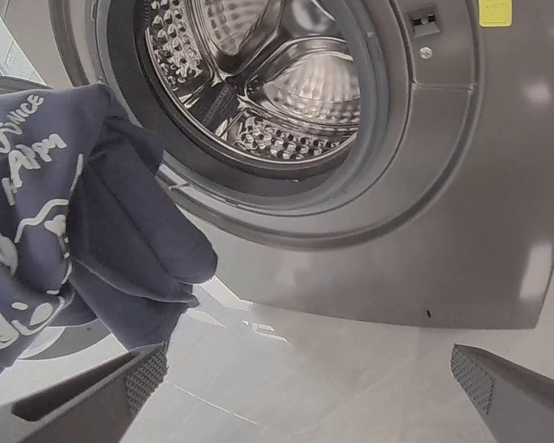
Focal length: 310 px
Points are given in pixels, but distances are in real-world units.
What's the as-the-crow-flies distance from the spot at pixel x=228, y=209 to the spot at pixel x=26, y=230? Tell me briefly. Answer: Somewhere around 30.3 centimeters.
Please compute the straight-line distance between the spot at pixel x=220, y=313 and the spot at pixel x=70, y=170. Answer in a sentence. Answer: The distance is about 63.6 centimeters.
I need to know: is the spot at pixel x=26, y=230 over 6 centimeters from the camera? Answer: Yes
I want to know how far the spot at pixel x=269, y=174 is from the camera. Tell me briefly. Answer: Around 41.3 centimeters.
